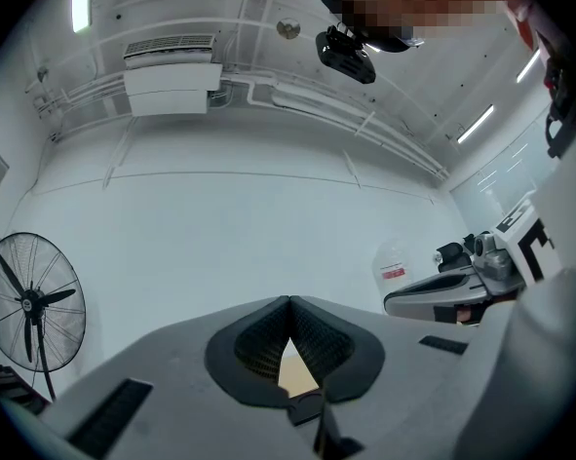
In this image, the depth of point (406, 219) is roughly 168.6 centimetres.
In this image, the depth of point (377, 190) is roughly 170.4 centimetres.
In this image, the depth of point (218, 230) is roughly 89.3 centimetres.
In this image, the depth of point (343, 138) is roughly 205.4 centimetres.
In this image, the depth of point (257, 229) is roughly 98.3 centimetres.
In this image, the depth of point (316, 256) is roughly 103.8 centimetres.
